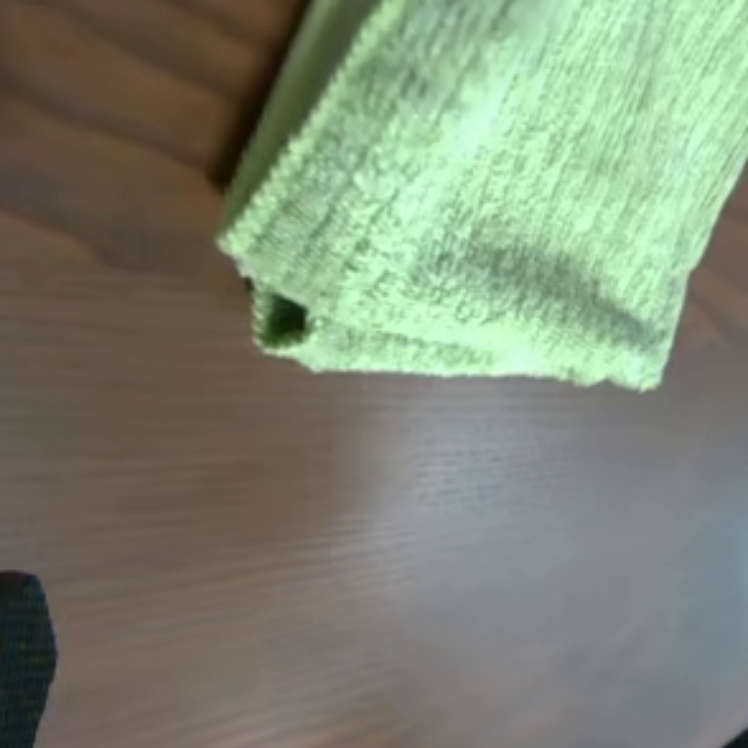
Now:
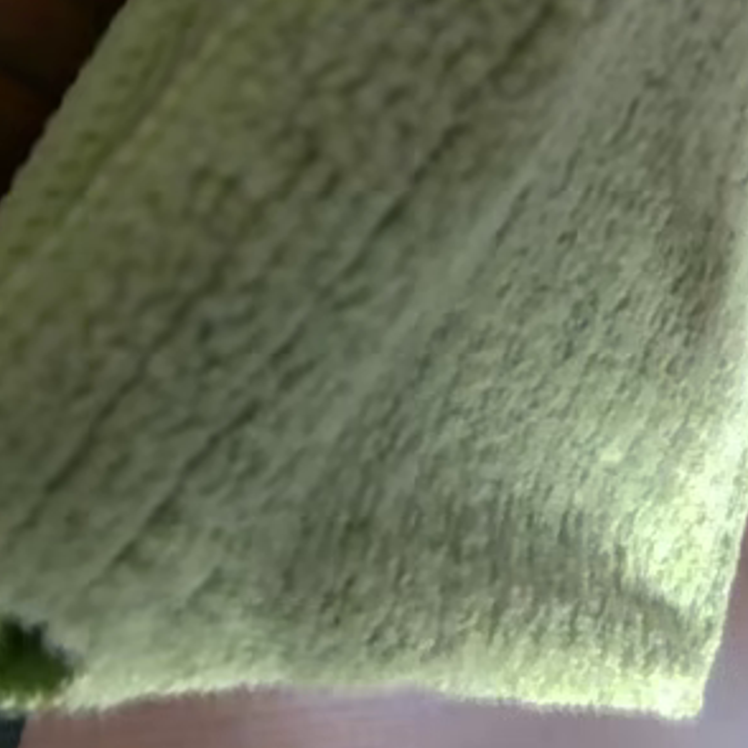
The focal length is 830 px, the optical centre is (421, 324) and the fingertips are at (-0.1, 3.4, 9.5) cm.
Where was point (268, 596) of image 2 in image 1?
[407, 286]
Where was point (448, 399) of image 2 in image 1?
[484, 191]
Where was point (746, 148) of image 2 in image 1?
[656, 28]
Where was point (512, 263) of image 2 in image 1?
[512, 116]
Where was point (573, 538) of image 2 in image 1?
[564, 270]
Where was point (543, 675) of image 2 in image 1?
[549, 339]
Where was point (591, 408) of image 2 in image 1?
[567, 195]
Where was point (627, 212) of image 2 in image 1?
[578, 78]
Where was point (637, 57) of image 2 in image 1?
out of view
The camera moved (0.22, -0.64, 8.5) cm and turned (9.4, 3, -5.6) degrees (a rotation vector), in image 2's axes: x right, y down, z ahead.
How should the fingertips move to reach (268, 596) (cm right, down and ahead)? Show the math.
In image 1: (407, 286)
Lens distortion: small
Corrected for the turn = (407, 286) rotated by (-9.4, -3, 5.6) degrees = (360, 419)
Disparity in y = 419 - 596 = -177 px
Pixels from centre = 419 - 324 = 95 px
Depth = (focal length * move down - pixels from centre * move ahead) / disparity = (830 * (-0.64) - 95 * 8.5) / (-177) = (-531.2 - 807.5) / (-177) = -1338.7 / (-177) = 7.6 cm
Right of the camera = (x - centre x) * depth / focal length = (268 - 421) * 7.6 / 830 = -1.4 cm
Down from the camera = (y - centre y) * depth / focal length = (596 - 324) * 7.6 / 830 = 2.5 cm
Offset = (right, down, depth) - fingertips = (-1.4, 2.5, 7.6) - (-0.1, 3.4, 9.5) = (-1.3, -0.9, -1.9) cm
Between the fingers? maybe
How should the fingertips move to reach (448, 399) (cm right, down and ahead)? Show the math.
In image 1: (484, 191)
Lens distortion: small
Corrected for the turn = (484, 191) rotated by (-9.4, -3, 5.6) degrees = (446, 333)
Disparity in y = 333 - 399 = -66 px
Pixels from centre = 333 - 324 = 9 px
Depth = (focal length * move down - pixels from centre * move ahead) / disparity = (830 * (-0.64) - 9 * 8.5) / (-66) = (-531.2 - 76.5) / (-66) = -607.7 / (-66) = 9.2 cm
Right of the camera = (x - centre x) * depth / focal length = (448 - 421) * 9.2 / 830 = 0.3 cm
Down from the camera = (y - centre y) * depth / focal length = (399 - 324) * 9.2 / 830 = 0.8 cm
Offset = (right, down, depth) - fingertips = (0.3, 0.8, 9.2) - (-0.1, 3.4, 9.5) = (0.4, -2.6, -0.3) cm
Between the fingers? no
